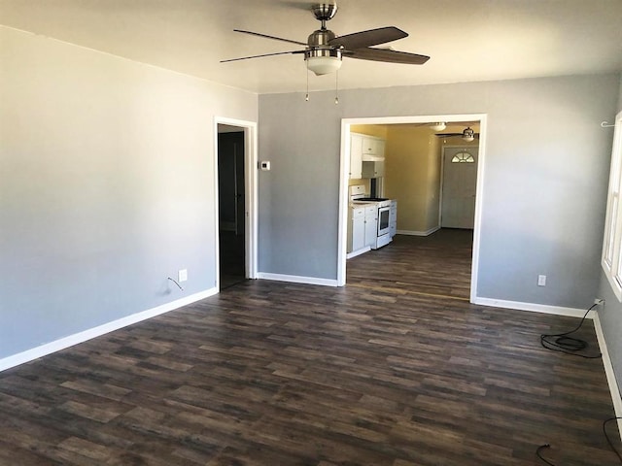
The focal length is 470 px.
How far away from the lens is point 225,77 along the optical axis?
5078mm

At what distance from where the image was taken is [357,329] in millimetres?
4496

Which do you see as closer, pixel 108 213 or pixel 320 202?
pixel 108 213

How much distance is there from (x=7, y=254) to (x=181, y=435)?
1927mm

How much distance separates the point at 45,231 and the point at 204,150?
2.10 m

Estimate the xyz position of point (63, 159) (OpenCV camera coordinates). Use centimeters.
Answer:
(-197, -58, 378)

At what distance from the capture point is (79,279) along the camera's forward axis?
4004 mm

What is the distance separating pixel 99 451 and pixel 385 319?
2.97 metres

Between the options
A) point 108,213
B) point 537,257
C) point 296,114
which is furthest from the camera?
point 296,114

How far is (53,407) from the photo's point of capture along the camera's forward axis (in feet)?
9.71

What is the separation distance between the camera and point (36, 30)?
11.2 ft

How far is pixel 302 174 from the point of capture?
6172 mm

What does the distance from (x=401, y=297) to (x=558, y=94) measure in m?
2.73

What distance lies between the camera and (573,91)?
4742 millimetres

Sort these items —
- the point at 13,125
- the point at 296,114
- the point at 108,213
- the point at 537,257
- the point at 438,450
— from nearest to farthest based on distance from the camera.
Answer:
the point at 438,450, the point at 13,125, the point at 108,213, the point at 537,257, the point at 296,114

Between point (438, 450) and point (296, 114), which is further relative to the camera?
point (296, 114)

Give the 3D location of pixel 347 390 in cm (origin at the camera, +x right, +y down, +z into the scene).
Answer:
(25, 108, 324)

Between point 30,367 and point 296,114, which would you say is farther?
point 296,114

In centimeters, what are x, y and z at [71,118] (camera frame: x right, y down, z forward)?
(-193, -92, 383)

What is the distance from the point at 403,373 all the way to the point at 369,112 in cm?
331

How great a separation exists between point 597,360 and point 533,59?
8.36 ft

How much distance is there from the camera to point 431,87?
5355 mm

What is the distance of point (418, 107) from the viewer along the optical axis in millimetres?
5445
